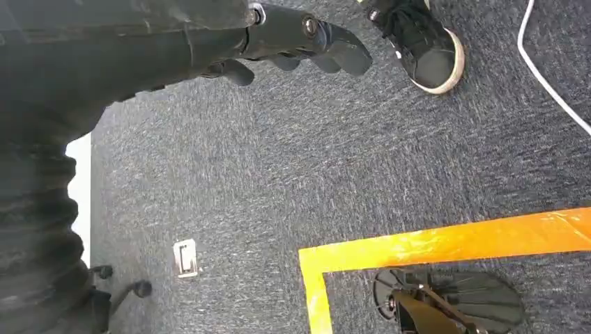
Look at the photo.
Prompt: Say the depth of the black shoe. (Unit: millimeters) Just the number.
Response: 475

Prompt: Guess how far pixel (x=249, y=296) is from the lens. (Unit: millimeters) Just the number.
Response: 782

Prompt: How far back from the lens is pixel (x=156, y=274)? (Unit: millimeters) Just the number.
Response: 1064

